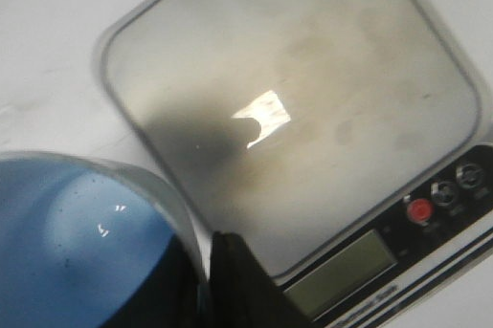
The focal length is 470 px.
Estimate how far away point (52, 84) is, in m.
0.251
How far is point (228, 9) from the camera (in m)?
0.210
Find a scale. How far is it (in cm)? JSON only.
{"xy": [300, 92], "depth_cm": 21.0}
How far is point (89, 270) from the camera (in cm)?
18.2
